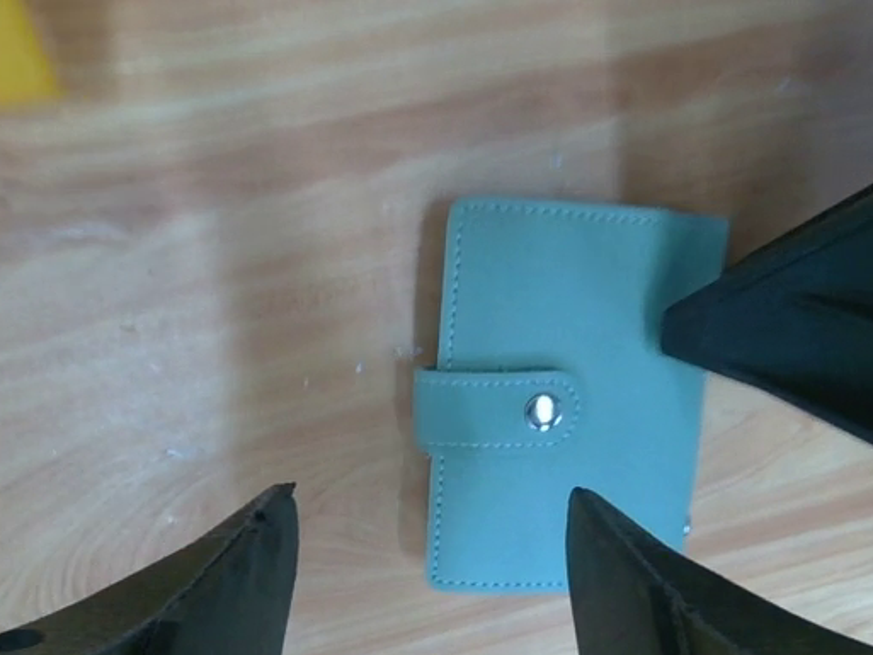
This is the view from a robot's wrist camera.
How much does the wrist need to advance for the fingertips to be even with the card holder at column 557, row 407 in centimetres? Answer in a sentence.
It's 4.3 centimetres.
does the tool need to go right to center on the card holder
Reply YES or NO.
YES
